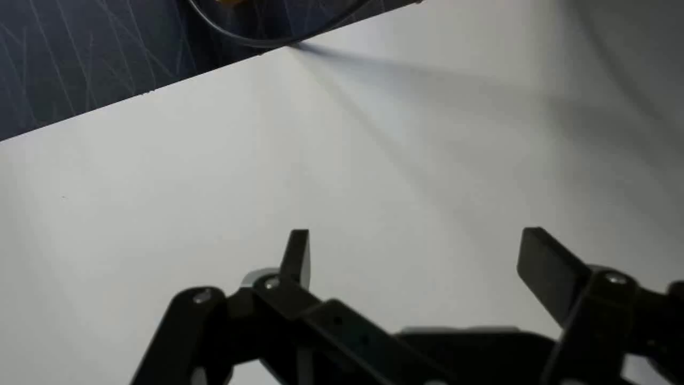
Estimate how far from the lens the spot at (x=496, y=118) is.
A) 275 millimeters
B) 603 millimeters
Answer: A)
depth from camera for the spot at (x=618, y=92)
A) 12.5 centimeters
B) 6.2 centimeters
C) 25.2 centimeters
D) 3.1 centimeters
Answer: C)
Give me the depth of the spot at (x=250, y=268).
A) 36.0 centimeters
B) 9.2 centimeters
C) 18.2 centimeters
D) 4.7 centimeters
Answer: A)
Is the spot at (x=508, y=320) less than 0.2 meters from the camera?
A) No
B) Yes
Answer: A)
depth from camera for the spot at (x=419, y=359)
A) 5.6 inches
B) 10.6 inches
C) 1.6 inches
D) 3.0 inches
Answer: D)
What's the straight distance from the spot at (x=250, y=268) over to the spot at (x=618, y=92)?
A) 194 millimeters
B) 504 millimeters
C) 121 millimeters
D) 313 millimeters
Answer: D)
